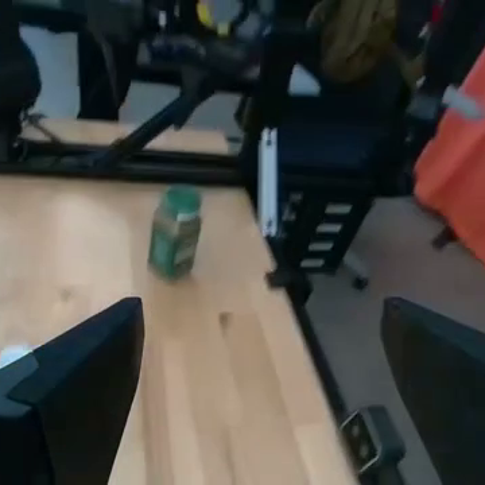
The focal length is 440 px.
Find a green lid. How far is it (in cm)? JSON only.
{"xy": [182, 197], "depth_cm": 48.6}
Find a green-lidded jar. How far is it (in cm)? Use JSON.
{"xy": [177, 227], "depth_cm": 48.4}
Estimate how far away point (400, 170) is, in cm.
74.5
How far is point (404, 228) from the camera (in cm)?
223.8
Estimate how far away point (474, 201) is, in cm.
215.0
